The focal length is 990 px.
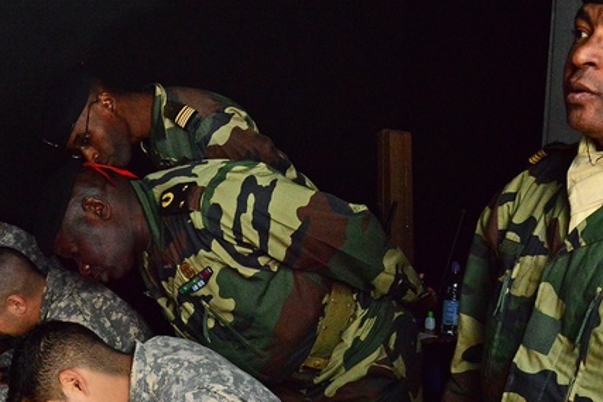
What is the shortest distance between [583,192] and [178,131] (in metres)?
1.80

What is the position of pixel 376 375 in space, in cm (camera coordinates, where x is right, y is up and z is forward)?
(21, -49, 281)

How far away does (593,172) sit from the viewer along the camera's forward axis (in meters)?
1.81

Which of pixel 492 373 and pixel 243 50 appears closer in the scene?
pixel 492 373

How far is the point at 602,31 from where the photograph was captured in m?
1.74

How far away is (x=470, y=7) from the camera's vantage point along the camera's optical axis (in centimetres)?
472

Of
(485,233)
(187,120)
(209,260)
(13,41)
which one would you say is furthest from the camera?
(13,41)

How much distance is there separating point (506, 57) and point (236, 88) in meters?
1.31

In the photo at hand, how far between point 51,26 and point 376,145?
177 centimetres

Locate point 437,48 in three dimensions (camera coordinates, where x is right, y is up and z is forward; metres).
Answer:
(0.64, 0.73, 5.00)

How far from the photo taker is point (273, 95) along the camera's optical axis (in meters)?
5.06

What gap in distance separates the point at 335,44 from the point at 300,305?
2740 mm

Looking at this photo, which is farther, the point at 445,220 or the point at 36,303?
the point at 445,220

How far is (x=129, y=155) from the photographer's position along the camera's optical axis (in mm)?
3356

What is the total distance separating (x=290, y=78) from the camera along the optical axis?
16.7ft

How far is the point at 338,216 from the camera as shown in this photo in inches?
105

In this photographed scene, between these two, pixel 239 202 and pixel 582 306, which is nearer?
pixel 582 306

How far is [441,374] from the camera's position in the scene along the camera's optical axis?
13.0 ft

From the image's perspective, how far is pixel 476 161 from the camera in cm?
456

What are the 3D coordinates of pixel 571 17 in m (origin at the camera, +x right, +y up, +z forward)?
(0.83, 0.57, 3.30)

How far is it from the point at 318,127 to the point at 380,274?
2.50 meters

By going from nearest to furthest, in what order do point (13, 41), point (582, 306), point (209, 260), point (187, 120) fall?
point (582, 306), point (209, 260), point (187, 120), point (13, 41)

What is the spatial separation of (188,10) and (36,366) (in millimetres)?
3155
